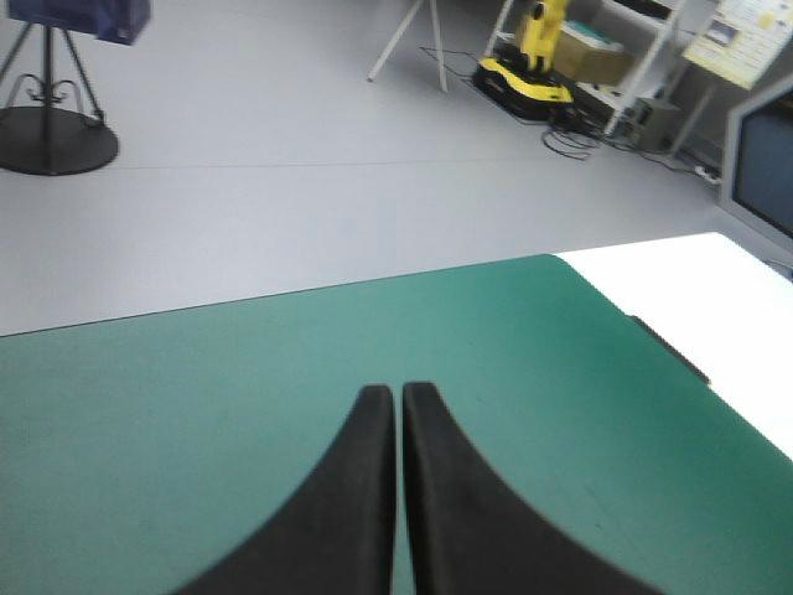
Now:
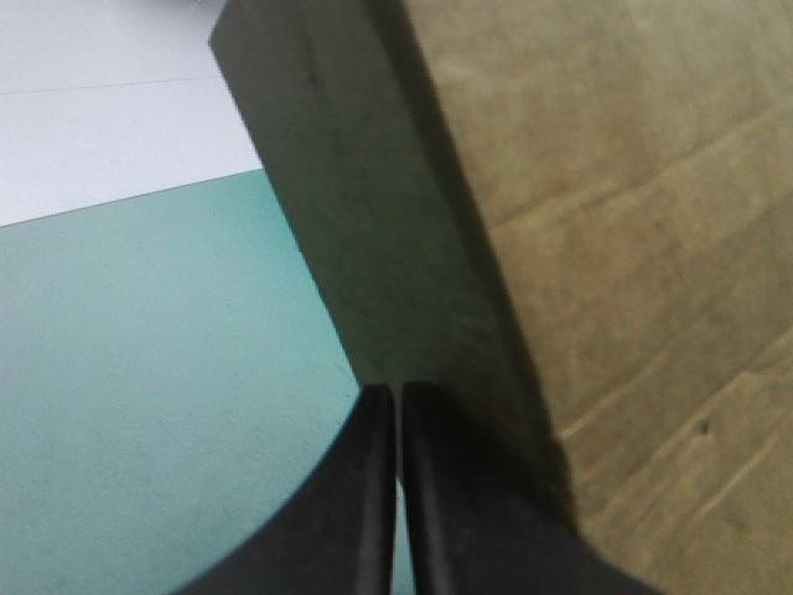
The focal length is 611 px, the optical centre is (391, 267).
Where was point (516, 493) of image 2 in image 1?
on the gripper
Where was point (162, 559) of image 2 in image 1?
out of view
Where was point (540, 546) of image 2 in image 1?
on the gripper
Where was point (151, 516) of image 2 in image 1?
out of view
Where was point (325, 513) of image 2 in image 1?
on the gripper
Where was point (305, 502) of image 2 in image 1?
on the gripper
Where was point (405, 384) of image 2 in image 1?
on the gripper
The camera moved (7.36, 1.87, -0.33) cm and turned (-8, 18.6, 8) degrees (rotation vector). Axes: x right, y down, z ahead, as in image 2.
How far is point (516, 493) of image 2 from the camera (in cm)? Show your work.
In image 1: it moves with the camera, so can't triangulate
Depth ≈ 7.9 cm
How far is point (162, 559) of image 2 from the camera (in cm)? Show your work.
In image 1: out of view, so can't triangulate
Depth ≈ 44.2 cm
